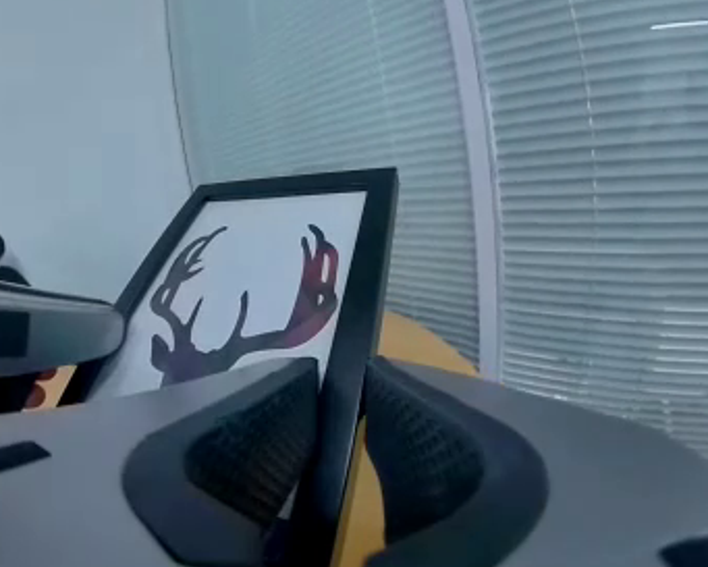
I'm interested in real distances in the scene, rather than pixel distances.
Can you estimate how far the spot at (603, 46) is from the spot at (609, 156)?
About 161 millimeters

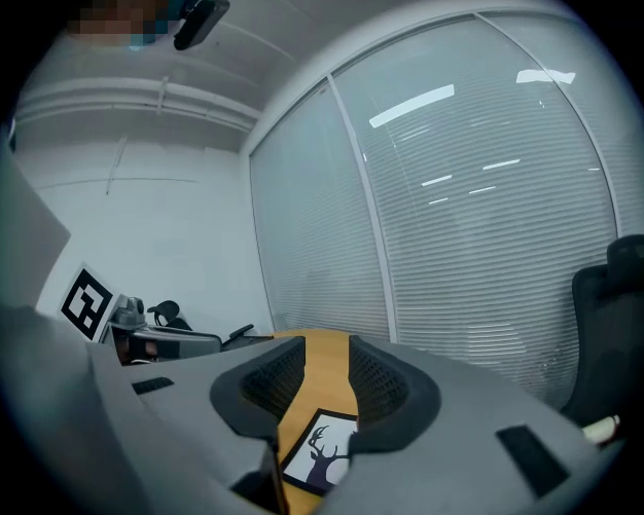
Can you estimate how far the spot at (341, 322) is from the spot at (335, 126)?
About 1202 millimeters

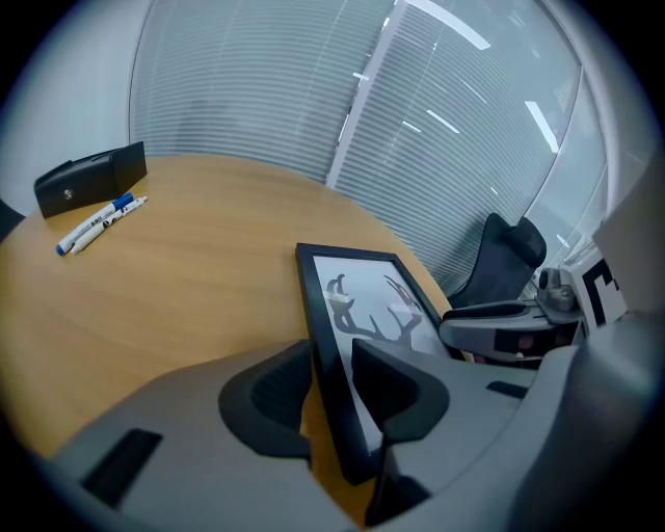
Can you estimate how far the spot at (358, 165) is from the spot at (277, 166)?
About 313 millimeters

